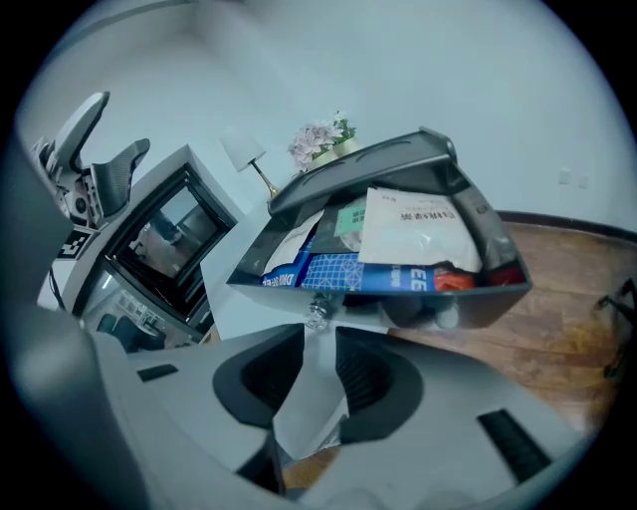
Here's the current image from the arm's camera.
which farther pixel [378, 220] vs pixel [222, 262]: Pixel [222, 262]
depth at pixel [199, 239]: 61.0 inches
distance pixel [241, 303] to the white packet at pixel [412, 227]: 9.8 inches
viewer distance to the white packet at pixel [412, 227]: 3.9 inches
nearest pick (pixel [241, 303], pixel [195, 311]): Pixel [241, 303]
d(pixel [420, 189], pixel [195, 311]): 59.4 inches
